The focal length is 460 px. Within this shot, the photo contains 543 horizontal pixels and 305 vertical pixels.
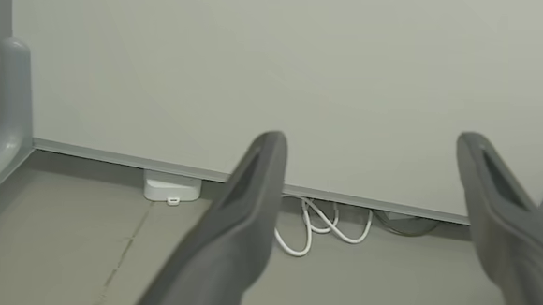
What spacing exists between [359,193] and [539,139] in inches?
13.73

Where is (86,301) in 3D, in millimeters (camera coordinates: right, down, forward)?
(-241, 199, 704)

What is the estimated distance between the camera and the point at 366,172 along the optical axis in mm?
827

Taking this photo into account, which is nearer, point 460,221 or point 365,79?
point 365,79

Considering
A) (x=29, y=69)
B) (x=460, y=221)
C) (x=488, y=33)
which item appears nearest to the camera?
(x=488, y=33)

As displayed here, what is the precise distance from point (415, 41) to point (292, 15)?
19.2cm

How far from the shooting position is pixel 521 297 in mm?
65

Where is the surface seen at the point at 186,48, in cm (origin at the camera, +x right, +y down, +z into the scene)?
(-12.4, -15.9, 72.8)

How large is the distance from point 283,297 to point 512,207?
71.1cm

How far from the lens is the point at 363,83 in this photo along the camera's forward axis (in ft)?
2.385

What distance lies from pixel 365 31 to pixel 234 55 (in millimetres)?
204

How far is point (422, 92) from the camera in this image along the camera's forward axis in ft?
2.372

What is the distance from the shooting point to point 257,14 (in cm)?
68.3

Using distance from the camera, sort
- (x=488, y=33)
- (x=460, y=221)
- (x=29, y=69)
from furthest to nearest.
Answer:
(x=460, y=221), (x=29, y=69), (x=488, y=33)

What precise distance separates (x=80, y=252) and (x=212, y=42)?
368 millimetres

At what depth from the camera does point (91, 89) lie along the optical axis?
78.6 centimetres

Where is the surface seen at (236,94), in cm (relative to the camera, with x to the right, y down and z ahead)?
(-5.4, -9.5, 76.2)

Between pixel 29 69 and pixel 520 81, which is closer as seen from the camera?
pixel 520 81

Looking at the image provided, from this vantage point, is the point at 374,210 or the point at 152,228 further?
the point at 374,210

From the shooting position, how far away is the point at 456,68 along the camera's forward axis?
69.2 cm

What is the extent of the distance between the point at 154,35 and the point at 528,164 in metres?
0.680

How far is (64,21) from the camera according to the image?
72.6 cm

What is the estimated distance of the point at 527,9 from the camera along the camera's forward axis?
0.623 meters
